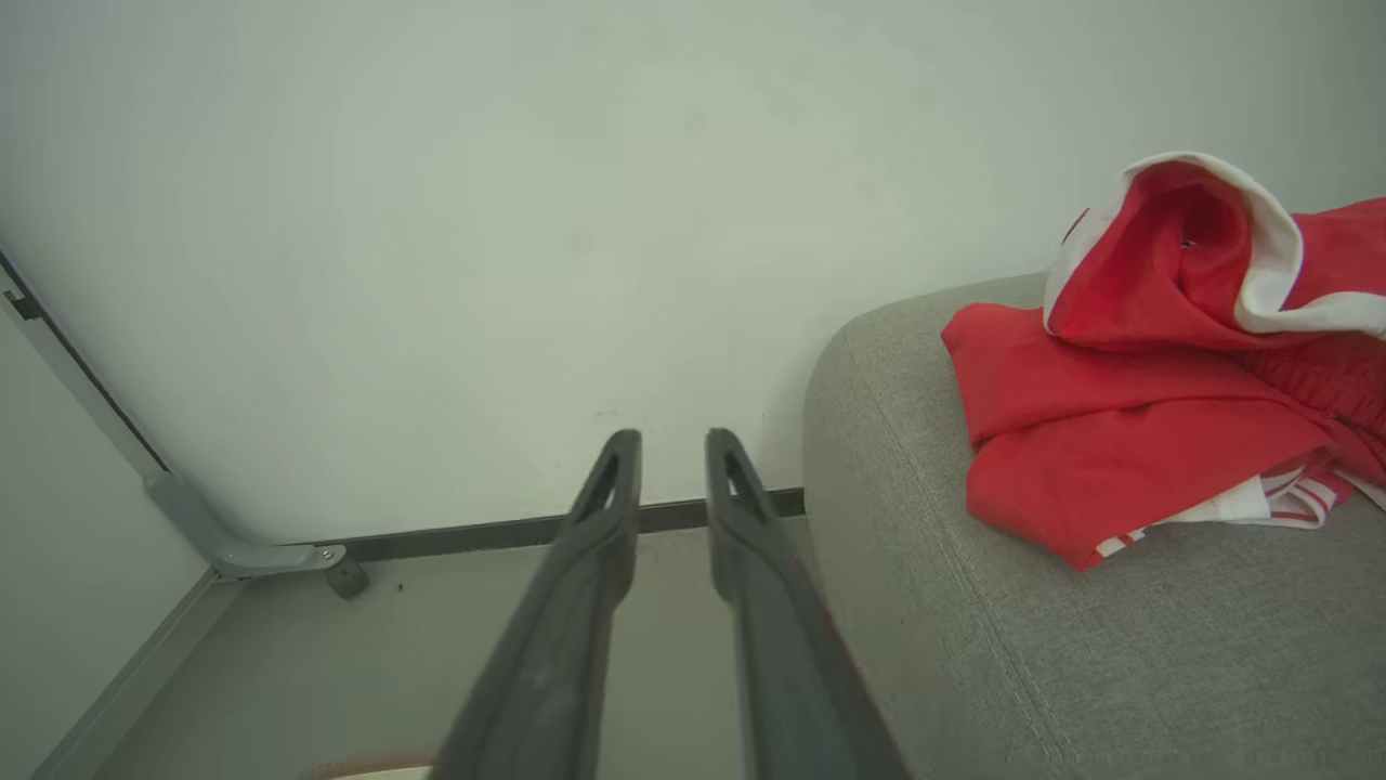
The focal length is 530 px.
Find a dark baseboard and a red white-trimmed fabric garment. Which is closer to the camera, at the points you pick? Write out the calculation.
Dark baseboard: at (676, 516), depth ≈ 75.2 cm
Red white-trimmed fabric garment: at (1176, 397), depth ≈ 20.7 cm
Depths: 20.7 < 75.2
Answer: red white-trimmed fabric garment
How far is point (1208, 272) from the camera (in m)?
0.202
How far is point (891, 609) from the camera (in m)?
0.304
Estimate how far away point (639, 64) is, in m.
0.451
